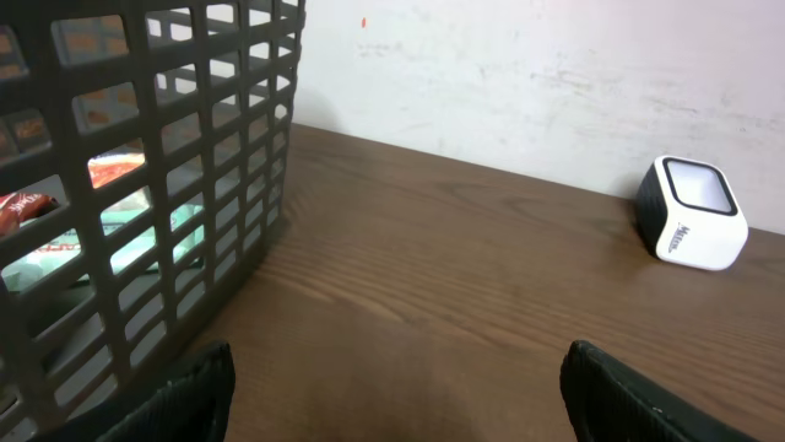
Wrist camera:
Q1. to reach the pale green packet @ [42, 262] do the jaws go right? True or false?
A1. false

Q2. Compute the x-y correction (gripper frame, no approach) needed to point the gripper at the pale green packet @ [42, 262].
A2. Go 22.9 cm left and 6.4 cm down.

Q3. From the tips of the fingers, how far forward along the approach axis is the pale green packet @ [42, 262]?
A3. 14.7 cm from the fingertips.

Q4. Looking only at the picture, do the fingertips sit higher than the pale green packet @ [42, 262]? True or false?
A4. False.

